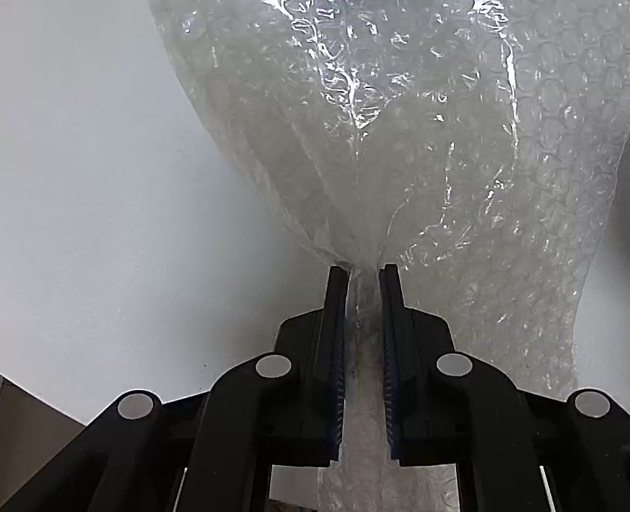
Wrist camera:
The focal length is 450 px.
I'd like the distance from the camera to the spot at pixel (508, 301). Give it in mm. 137 millimetres
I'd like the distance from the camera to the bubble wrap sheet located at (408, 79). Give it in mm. 124 millimetres
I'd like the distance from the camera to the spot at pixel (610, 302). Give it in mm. 246 millimetres
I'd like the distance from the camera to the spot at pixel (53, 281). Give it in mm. 234 millimetres
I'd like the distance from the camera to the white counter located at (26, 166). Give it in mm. 252 millimetres
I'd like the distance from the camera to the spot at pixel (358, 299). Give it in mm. 132 millimetres
